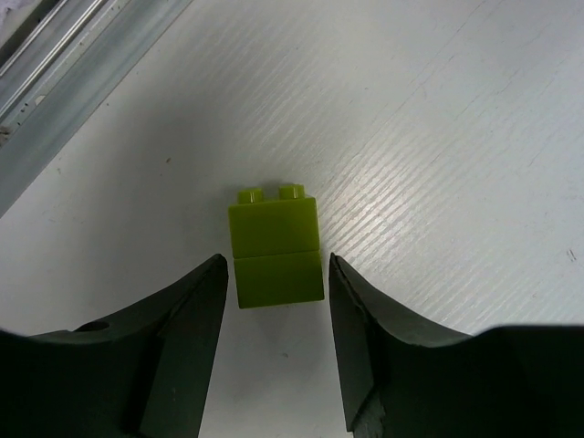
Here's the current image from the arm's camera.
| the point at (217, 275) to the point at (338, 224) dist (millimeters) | 60 |
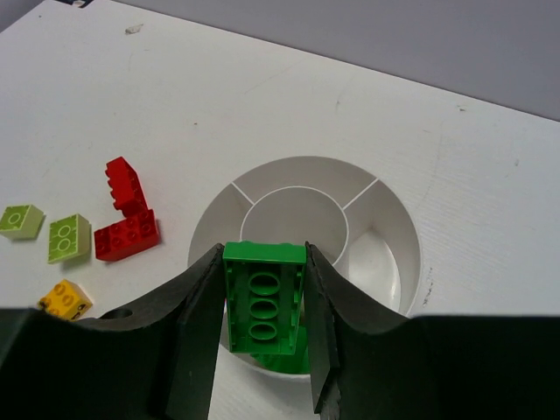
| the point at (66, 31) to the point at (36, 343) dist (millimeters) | 732 |
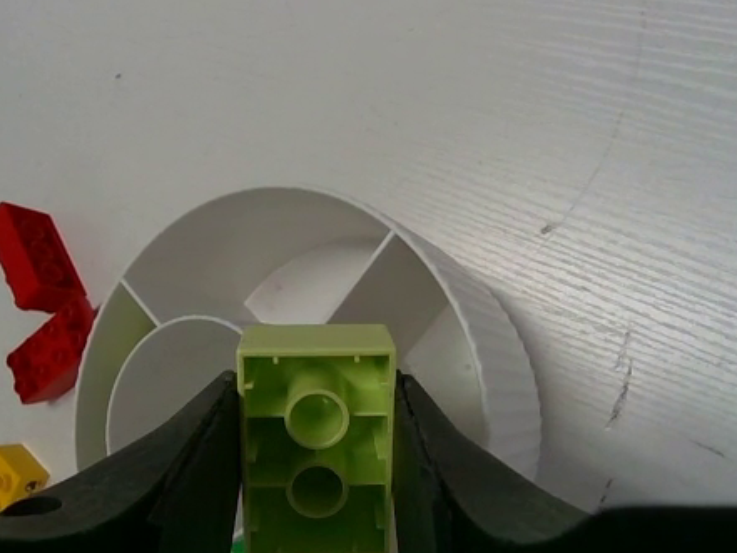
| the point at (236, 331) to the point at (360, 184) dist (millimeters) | 141 |
